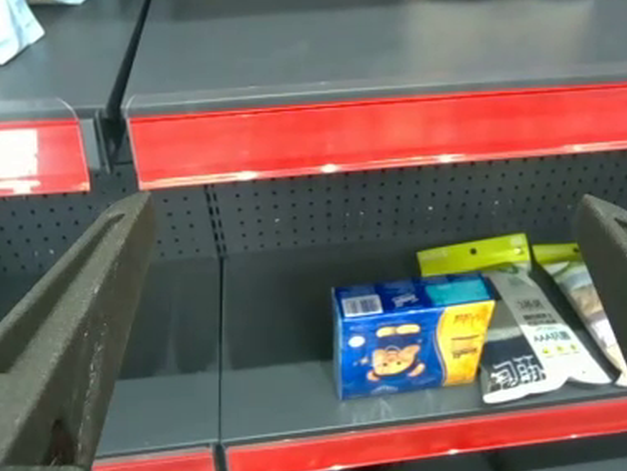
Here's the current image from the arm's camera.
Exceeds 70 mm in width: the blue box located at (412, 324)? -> Yes
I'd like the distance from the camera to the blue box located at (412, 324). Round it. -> Approximately 55 cm
